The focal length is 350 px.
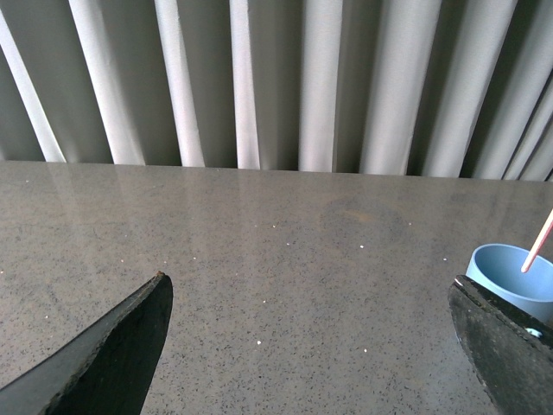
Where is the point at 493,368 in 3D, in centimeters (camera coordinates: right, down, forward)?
(5.2, 3.7, 8.2)

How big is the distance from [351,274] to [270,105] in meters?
0.354

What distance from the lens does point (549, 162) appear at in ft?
2.232

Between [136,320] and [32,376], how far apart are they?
22mm

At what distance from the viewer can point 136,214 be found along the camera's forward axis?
58.2cm

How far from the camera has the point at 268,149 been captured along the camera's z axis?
2.278ft

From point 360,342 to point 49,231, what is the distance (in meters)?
0.491

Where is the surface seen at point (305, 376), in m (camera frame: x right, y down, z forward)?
(0.028, 0.159, 0.332)

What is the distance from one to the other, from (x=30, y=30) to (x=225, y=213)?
18.39 inches

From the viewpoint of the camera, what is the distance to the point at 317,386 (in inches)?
12.73

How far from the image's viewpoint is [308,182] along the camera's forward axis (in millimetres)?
695

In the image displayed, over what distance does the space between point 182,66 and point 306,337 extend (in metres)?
0.493

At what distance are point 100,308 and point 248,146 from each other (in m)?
0.408

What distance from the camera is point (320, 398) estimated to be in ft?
1.030

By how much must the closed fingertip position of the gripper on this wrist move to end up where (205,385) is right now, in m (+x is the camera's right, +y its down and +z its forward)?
(-0.076, 0.142, 0.221)

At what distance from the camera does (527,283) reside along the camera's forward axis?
1.106ft

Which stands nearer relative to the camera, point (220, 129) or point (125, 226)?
point (125, 226)

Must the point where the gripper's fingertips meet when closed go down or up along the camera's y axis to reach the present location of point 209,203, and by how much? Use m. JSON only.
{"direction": "up", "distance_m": 0.036}

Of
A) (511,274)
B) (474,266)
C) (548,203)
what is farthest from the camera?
(548,203)

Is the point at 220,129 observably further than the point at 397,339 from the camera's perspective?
Yes

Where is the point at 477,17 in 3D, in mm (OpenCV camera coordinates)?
(319, -308, 542)

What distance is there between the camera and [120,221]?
1.848 ft

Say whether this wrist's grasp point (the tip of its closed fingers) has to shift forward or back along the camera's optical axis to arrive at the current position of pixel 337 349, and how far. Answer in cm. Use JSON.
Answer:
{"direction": "forward", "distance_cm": 25.6}

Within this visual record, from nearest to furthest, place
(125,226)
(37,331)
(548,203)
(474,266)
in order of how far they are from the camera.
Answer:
(474,266), (37,331), (125,226), (548,203)

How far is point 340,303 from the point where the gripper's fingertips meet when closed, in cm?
32.9

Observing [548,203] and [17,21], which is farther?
[548,203]

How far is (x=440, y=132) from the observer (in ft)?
2.197
